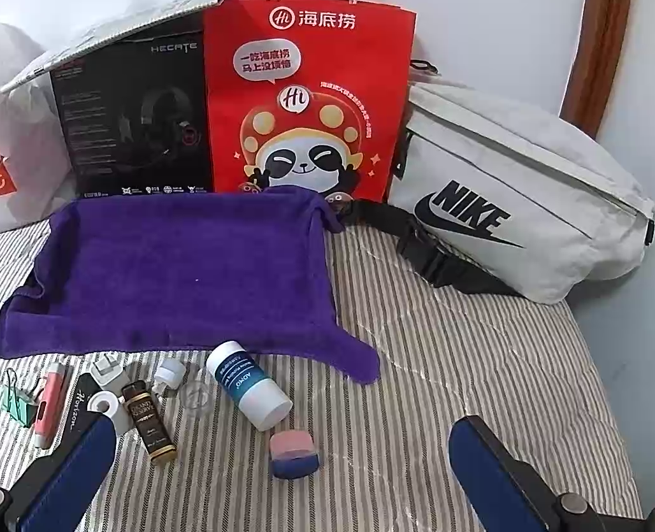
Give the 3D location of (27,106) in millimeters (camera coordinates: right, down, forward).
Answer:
(-383, -225, 372)

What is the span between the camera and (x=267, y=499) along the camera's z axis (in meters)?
0.25

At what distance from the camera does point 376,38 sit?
38.1cm

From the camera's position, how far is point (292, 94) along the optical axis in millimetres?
421

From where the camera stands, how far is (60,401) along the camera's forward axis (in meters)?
0.28

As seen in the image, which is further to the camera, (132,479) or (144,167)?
(144,167)

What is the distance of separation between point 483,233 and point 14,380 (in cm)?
53.9

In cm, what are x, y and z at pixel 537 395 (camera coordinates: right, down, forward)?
(22.0, 12.6, 34.7)

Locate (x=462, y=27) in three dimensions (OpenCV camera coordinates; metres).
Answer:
(0.196, -0.333, 0.451)

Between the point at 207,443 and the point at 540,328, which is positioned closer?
the point at 207,443

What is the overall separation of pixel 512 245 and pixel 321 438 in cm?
30.1

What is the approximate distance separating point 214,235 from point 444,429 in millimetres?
334

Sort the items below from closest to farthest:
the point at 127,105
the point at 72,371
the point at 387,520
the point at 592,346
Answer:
the point at 387,520 → the point at 72,371 → the point at 127,105 → the point at 592,346

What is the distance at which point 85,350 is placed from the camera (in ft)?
1.05

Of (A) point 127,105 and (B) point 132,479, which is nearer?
(B) point 132,479

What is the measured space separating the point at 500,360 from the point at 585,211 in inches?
7.36

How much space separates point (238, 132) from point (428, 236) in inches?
10.01

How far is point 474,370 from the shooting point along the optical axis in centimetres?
36.3

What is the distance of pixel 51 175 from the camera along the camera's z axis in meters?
0.44

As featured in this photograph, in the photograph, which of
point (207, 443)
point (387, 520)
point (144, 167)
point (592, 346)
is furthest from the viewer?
point (592, 346)

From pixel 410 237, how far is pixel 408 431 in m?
0.23

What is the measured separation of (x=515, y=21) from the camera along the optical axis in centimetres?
44.1

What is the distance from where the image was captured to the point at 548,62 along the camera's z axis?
0.49 meters
